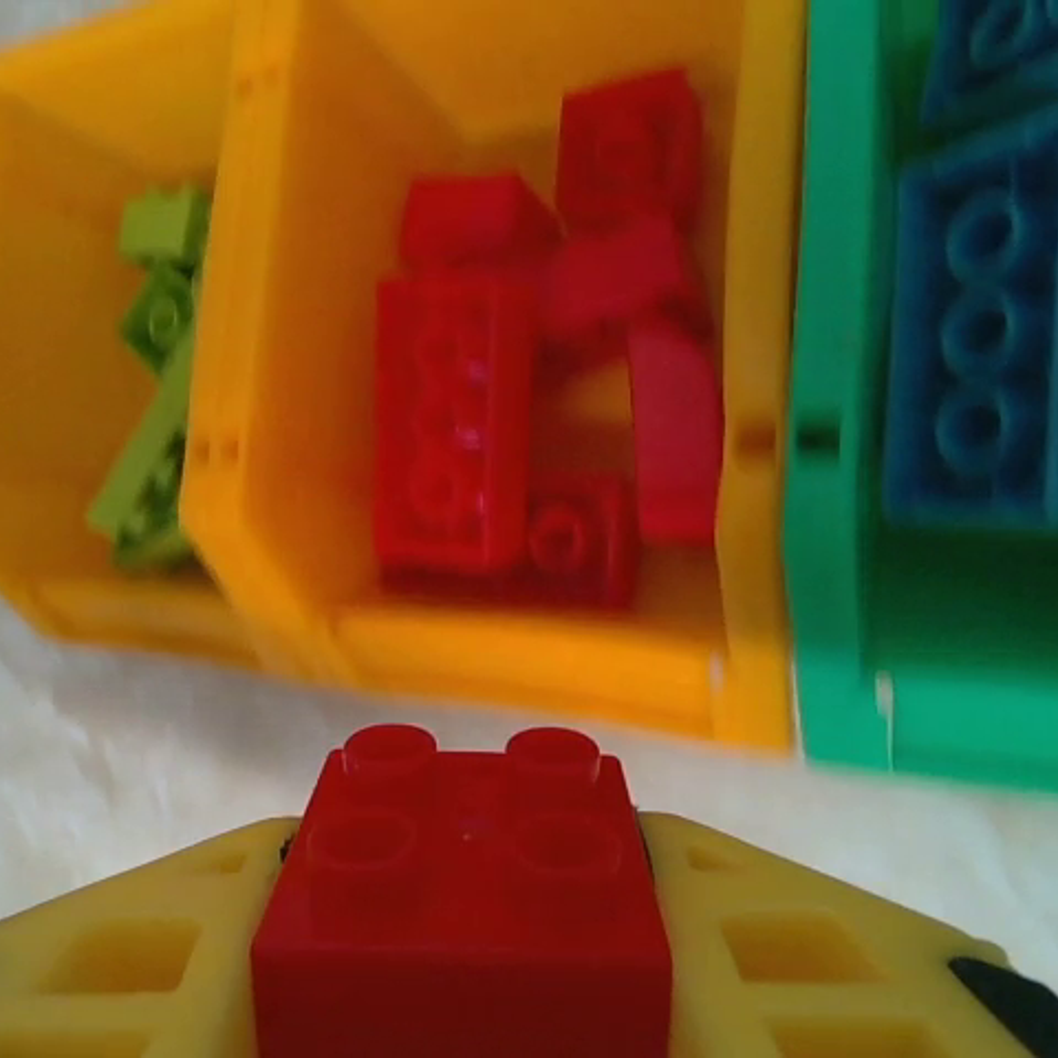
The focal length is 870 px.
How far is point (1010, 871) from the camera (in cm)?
18.1
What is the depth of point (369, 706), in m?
0.263
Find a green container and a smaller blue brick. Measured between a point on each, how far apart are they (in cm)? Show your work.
Green container: at (951, 649), depth ≈ 15.4 cm
Smaller blue brick: at (1023, 219), depth ≈ 14.1 cm
Offset across the image ≈ 7.2 cm
Depth offset = 15.4 - 14.1 = 1.3 cm
Straight-line distance = √(offset across the image² + depth offset²) = √(7.2² + 1.3²) = 7.3 cm
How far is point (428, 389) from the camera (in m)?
0.199
